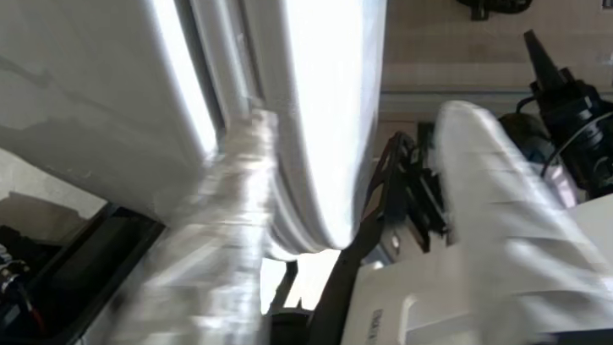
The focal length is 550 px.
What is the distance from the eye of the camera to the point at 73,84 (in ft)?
0.683

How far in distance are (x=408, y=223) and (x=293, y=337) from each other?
21.2 centimetres

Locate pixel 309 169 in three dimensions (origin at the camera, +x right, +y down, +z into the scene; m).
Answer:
(0.001, -0.001, 0.215)

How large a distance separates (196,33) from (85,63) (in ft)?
0.153

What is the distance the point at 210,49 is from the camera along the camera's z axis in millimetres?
180

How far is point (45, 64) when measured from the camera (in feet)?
0.668

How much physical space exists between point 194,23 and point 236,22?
0.046 feet

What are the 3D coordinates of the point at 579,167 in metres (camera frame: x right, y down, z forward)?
(0.332, -0.007, 0.662)

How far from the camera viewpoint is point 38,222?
720mm

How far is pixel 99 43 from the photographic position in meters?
0.185

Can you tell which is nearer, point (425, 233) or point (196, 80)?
point (196, 80)

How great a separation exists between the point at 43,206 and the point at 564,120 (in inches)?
26.57

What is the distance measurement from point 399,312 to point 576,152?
346 mm

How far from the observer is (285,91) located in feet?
0.623

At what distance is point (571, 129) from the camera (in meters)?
0.656

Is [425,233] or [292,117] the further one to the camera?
[425,233]

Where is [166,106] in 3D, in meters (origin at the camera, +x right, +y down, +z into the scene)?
(-0.050, -0.023, 0.195)

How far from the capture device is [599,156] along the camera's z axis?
0.656 metres

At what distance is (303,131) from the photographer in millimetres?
198

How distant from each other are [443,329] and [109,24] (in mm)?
338
